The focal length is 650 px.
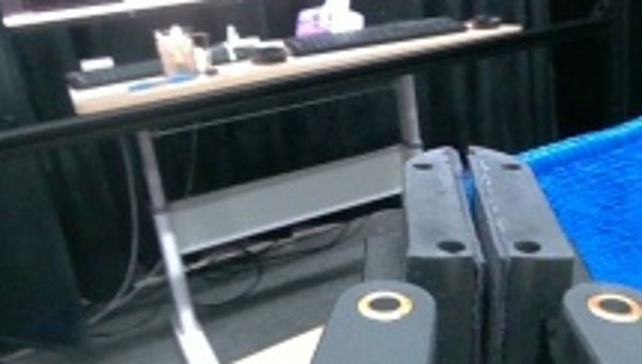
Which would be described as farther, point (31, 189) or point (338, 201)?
point (338, 201)

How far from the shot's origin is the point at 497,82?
252.1cm

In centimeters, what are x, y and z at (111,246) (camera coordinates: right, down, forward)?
(-61.9, 19.2, 203.6)

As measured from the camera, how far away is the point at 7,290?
1.649 meters

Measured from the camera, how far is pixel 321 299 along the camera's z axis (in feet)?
6.303

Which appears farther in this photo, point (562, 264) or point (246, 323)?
point (246, 323)

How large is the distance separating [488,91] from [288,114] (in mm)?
858

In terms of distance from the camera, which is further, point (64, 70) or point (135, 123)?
point (64, 70)

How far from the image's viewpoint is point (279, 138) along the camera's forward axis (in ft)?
7.098

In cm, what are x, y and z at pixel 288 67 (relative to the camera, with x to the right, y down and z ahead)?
(-6.4, -23.6, 134.5)

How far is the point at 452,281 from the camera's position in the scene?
0.078 m

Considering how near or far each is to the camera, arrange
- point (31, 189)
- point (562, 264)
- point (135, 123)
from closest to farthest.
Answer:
point (562, 264), point (135, 123), point (31, 189)

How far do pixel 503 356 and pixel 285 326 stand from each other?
1780mm

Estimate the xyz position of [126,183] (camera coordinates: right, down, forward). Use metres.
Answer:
(-0.569, 0.003, 2.008)

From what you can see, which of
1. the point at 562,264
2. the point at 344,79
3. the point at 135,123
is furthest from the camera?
the point at 344,79

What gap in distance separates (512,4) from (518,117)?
46.5 centimetres

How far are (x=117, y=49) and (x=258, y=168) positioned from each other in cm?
57.9

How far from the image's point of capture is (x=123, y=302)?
205.6cm

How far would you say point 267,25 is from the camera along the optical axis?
1.715m

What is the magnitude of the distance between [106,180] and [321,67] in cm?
96.7

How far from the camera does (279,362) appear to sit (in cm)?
55.8

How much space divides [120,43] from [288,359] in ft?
4.735

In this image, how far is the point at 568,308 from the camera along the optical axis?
0.068 m
